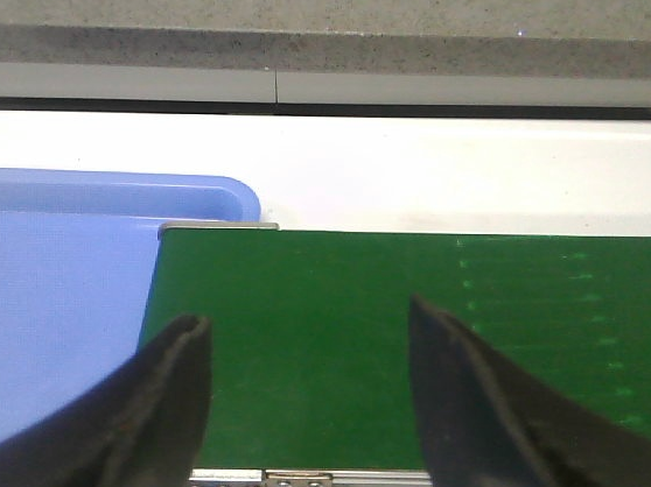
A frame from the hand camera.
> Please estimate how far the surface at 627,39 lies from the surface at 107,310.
453 millimetres.
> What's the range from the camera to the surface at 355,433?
299 millimetres.
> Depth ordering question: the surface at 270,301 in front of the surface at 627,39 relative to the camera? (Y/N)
Y.
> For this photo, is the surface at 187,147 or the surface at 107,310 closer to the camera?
The surface at 107,310.
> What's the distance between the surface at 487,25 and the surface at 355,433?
344 millimetres.
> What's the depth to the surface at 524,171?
503 millimetres.
